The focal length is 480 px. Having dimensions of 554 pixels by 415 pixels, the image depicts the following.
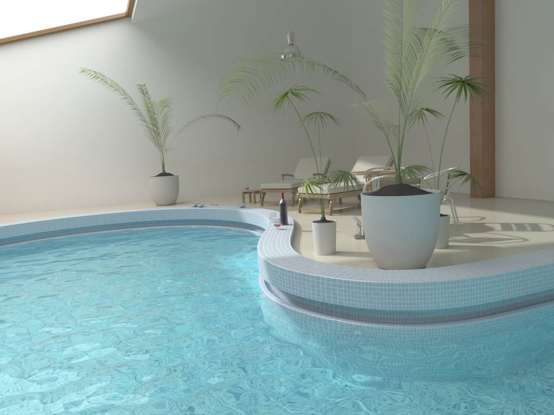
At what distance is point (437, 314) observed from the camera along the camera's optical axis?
3517 millimetres

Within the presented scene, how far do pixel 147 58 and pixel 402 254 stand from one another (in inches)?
360

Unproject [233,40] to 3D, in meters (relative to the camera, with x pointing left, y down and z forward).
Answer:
(1.06, -4.12, 11.80)

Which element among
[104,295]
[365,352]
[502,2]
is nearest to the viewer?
[365,352]

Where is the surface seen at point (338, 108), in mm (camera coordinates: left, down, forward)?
(-1674, -2668, 12967)

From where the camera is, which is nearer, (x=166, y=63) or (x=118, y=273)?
(x=118, y=273)

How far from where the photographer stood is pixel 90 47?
1070 centimetres

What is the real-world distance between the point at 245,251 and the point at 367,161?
3487 millimetres

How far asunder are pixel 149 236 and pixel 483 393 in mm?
6470

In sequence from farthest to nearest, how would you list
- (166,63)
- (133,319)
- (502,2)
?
(166,63) > (502,2) > (133,319)

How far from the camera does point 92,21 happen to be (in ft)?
34.6

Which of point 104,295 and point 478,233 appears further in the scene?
point 478,233

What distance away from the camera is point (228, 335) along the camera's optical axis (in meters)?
3.47

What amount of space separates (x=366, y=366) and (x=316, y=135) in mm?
10358

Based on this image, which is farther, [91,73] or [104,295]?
[91,73]

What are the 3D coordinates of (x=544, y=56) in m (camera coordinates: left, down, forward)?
(-4.20, -2.37, 7.53)

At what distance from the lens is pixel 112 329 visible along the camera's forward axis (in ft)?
12.2

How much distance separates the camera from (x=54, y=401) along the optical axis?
2660mm

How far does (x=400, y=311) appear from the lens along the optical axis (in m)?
3.53

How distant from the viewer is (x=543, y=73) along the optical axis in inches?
298

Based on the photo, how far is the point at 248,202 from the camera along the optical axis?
1011cm

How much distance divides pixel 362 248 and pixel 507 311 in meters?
1.64

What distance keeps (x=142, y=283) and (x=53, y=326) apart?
125cm
